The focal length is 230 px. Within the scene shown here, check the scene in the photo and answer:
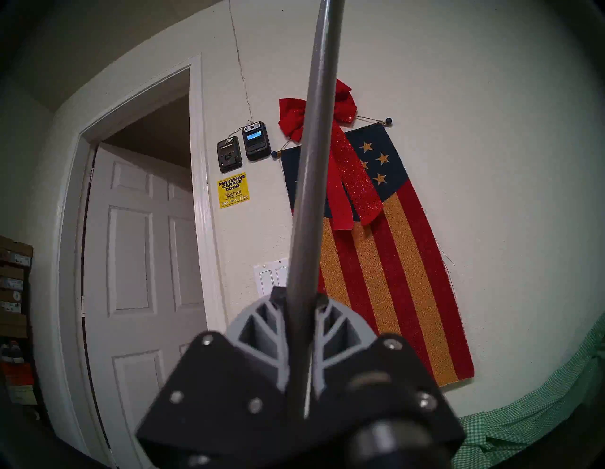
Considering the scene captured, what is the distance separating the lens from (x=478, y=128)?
0.572 feet

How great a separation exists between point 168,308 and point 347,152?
24.1 centimetres

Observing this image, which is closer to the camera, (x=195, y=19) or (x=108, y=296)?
(x=108, y=296)

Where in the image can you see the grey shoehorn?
(312, 183)

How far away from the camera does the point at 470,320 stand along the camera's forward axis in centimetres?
14.1

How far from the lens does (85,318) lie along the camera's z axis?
169mm

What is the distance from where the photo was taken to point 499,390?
123mm

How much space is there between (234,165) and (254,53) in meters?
0.157

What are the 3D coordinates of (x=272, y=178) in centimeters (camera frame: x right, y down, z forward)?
(-2.5, -4.9, 20.2)

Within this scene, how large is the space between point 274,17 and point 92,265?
0.372 m

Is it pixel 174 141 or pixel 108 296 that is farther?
pixel 174 141

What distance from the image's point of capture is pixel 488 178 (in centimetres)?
16.2

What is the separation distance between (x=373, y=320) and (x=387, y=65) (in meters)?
0.241

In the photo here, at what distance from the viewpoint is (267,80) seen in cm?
23.2

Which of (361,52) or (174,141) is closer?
(361,52)

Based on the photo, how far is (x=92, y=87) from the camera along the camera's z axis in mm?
328

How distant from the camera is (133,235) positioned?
240 millimetres

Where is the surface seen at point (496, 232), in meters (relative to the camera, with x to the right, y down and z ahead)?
(0.143, -0.001, 0.151)
